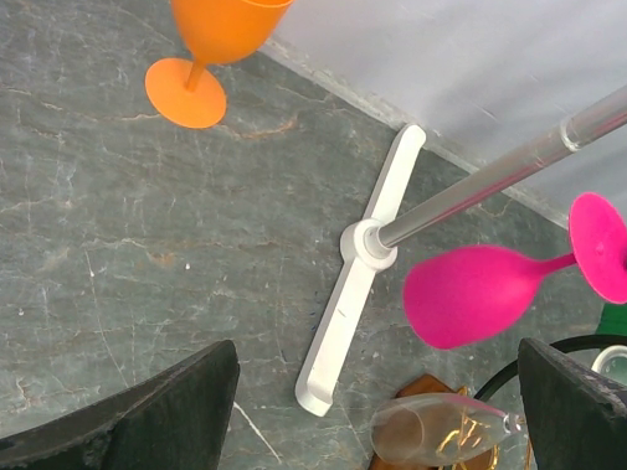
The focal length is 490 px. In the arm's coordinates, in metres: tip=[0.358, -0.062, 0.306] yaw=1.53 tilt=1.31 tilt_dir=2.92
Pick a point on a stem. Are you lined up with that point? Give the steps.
Stem: at (196, 70)
Spot straight below the gripper: (169, 425)
Gap right in the picture ≈ -0.031 m (measured in the arm's xy plane; from this camera angle, the point appears right of the landing spot)
Gap up in the picture ≈ 0.302 m
Picture right, in the arm's axes = (cos(yaw), sin(yaw)) = (cos(1.53), sin(1.53)) = (0.041, 0.999)
Picture up, in the arm's axes = (-sin(yaw), cos(yaw)) = (-0.999, 0.041)
Move = gap right · picture right + gap up · picture up = -0.031 · (0.041, 0.999) + 0.302 · (-0.999, 0.041) = (-0.303, -0.019) m
Target = tip + move = (0.358, -0.062) + (-0.303, -0.019) = (0.055, -0.081) m
Distance to move = √((-0.303)² + (-0.019)²) = 0.304 m
Lined up (within 0.02 m)? 0.304 ≥ 0.02, so no
